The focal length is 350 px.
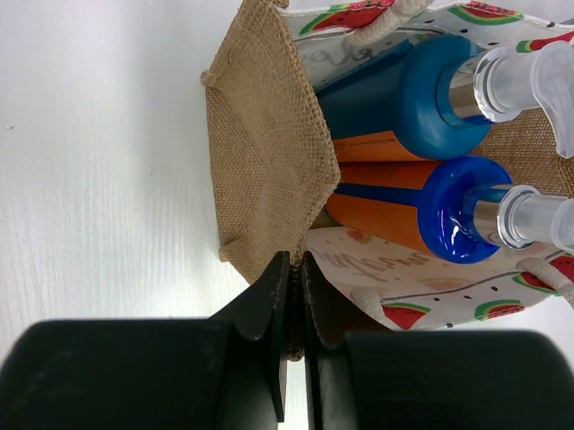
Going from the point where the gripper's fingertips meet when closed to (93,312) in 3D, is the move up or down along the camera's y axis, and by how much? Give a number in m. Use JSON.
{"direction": "down", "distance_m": 0.049}

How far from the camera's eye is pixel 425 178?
171 millimetres

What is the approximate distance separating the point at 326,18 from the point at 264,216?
108 mm

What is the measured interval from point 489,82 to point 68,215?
24.9 cm

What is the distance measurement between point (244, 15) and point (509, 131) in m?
0.20

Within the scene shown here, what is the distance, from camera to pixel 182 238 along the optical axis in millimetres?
257

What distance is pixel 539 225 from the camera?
134mm

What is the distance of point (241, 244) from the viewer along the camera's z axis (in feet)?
0.76

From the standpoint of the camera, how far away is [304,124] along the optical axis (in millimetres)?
127

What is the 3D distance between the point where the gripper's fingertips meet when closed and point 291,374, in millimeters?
47

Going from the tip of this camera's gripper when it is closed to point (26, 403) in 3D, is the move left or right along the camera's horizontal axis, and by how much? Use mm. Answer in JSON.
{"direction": "left", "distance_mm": 24}

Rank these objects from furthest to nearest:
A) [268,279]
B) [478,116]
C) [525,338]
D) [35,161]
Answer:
[35,161] > [478,116] > [268,279] > [525,338]

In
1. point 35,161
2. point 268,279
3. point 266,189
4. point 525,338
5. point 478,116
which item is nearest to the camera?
point 525,338

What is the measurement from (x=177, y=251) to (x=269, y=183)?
0.10 meters

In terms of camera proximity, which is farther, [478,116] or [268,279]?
[478,116]

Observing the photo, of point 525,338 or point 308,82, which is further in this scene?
point 308,82

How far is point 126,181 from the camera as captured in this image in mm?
240

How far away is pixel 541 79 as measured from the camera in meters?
0.11

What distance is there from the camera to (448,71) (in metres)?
0.14

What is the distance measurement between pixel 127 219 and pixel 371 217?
16.6cm

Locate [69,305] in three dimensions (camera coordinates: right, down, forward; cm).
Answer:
(-15.4, 6.2, 23.9)

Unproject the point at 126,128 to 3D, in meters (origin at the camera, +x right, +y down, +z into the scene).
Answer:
(-0.112, -0.059, 0.236)

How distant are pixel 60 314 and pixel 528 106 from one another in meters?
0.29

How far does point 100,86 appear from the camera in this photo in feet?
0.75

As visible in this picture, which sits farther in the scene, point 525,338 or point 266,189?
point 266,189

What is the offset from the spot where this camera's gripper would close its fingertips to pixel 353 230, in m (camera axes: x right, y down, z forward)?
(0.042, -0.009, 0.095)

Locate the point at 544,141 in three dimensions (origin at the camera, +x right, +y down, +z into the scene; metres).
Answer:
(0.155, -0.045, 0.213)
